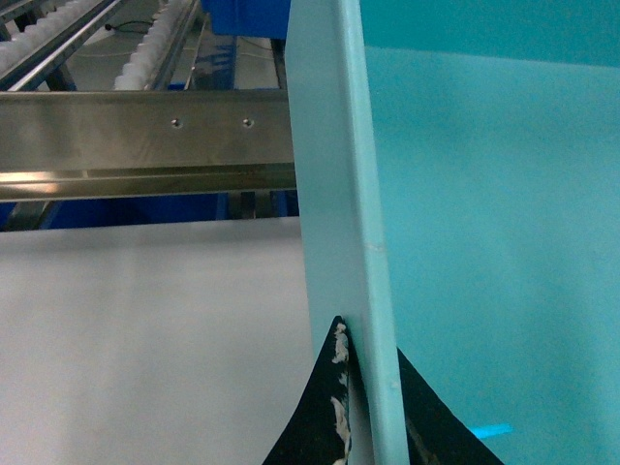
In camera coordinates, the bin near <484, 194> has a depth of 8 inches.
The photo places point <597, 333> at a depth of 8 inches.
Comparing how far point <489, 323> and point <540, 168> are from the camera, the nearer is point <489, 323>.
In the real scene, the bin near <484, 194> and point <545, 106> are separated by 3 inches, point to point.
